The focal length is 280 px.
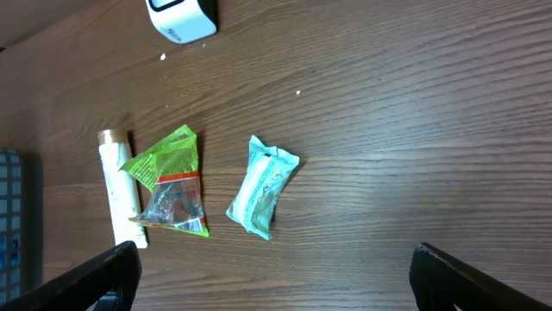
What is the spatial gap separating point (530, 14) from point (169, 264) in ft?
1.885

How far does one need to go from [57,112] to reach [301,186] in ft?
1.975

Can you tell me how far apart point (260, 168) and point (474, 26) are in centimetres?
28.7

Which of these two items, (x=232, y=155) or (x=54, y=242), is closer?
(x=232, y=155)

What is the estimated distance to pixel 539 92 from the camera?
274 mm

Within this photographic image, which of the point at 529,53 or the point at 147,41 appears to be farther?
the point at 147,41

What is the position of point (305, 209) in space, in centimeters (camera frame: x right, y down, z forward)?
(4.3, 7.3, 37.1)

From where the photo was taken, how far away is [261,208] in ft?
1.195

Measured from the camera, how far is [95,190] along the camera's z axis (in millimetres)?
559

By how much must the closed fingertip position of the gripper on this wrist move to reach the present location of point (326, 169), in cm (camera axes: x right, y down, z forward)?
(6.8, -1.5, 26.7)

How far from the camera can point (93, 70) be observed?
22.77 inches

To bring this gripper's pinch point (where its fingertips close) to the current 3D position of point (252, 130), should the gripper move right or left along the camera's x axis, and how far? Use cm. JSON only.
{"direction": "left", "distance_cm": 3.1}

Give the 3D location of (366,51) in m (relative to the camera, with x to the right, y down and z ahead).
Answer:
(0.116, -0.127, 0.346)

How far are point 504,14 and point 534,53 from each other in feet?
0.165

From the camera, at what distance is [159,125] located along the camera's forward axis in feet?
1.608

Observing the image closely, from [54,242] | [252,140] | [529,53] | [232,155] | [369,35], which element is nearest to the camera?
[529,53]

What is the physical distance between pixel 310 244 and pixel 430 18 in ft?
1.008

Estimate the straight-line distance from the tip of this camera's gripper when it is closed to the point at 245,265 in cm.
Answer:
33.9

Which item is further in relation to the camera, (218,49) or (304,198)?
(218,49)

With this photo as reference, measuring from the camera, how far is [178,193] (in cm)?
41.9

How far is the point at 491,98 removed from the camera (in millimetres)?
290

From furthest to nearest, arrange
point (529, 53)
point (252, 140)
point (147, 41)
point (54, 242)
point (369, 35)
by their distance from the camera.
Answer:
point (54, 242)
point (147, 41)
point (252, 140)
point (369, 35)
point (529, 53)

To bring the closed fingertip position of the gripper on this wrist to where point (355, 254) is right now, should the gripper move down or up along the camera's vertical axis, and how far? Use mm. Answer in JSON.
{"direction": "down", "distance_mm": 88}

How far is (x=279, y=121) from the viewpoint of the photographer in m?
0.392

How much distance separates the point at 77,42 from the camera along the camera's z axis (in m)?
0.608

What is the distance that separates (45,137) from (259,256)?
59.7 cm

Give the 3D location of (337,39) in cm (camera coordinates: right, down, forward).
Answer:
(8.3, -14.9, 36.2)
